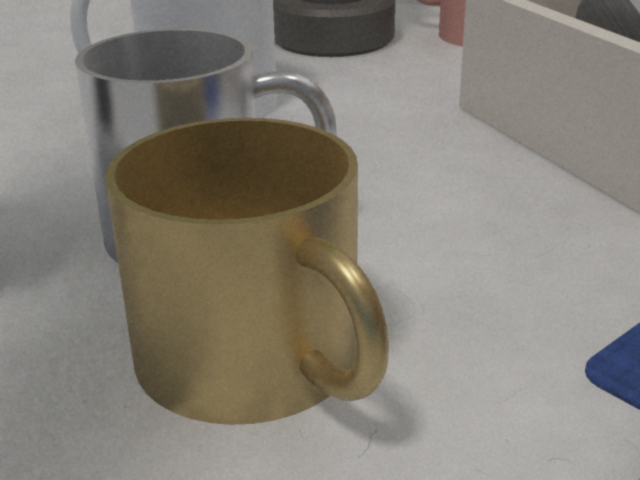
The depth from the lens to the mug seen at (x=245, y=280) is 10.8 inches.
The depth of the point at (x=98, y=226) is 16.9 inches.
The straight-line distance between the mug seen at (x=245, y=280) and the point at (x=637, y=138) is 9.3 inches.
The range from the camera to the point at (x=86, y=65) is 15.0 inches.
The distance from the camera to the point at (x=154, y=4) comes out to 19.8 inches.
